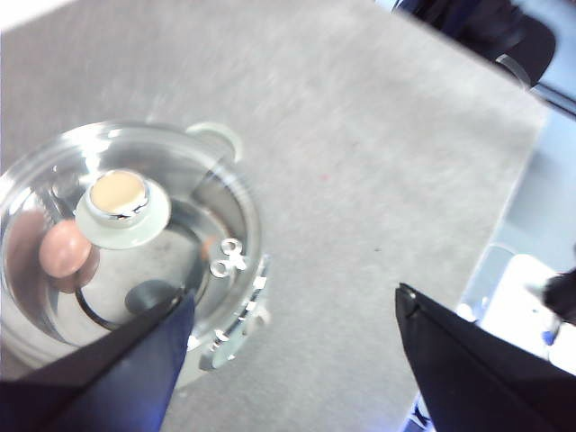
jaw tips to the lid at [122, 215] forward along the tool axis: 7.0 inches.
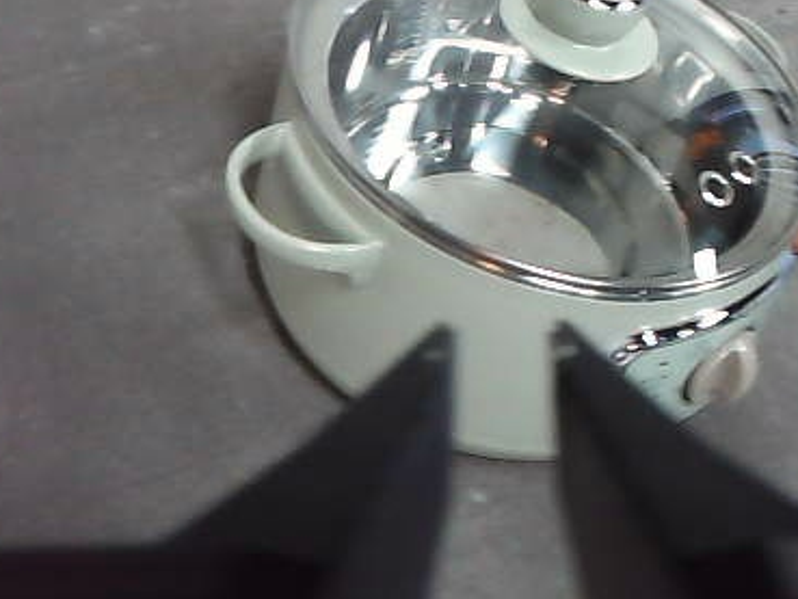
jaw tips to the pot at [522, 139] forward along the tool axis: 16.1 inches.
